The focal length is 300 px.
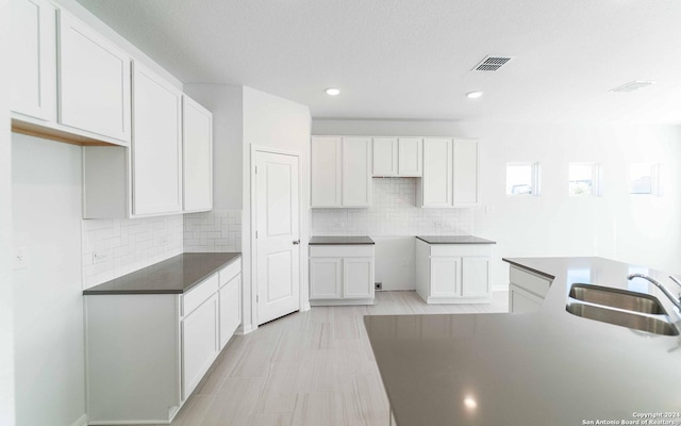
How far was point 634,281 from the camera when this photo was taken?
200 cm

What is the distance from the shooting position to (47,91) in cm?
133

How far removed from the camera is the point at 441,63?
2668 millimetres

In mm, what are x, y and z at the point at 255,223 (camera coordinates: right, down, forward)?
(-936, 112, 3299)

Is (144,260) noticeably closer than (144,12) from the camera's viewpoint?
No

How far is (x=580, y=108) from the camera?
3939 mm

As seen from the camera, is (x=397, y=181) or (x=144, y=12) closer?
(x=144, y=12)

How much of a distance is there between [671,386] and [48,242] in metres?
2.77

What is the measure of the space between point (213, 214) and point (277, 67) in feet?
5.32

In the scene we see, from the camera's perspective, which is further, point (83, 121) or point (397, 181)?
point (397, 181)

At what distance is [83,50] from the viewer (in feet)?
5.00

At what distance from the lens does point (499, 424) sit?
2.36 feet

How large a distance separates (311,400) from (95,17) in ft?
10.1

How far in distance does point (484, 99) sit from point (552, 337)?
323 cm

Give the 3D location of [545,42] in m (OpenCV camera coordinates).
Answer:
(1.57, -1.31, 2.28)

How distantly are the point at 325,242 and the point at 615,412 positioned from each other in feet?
11.3

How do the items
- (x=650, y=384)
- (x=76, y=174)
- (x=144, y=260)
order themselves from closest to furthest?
(x=650, y=384) < (x=76, y=174) < (x=144, y=260)

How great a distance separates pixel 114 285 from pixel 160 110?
127 centimetres

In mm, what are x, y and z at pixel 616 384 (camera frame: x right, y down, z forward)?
(810, 504, 875)

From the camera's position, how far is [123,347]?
1884 millimetres

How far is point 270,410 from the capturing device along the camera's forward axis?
2.06 metres

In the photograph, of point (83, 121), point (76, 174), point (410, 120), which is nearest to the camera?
point (83, 121)

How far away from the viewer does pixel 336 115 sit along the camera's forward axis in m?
4.41
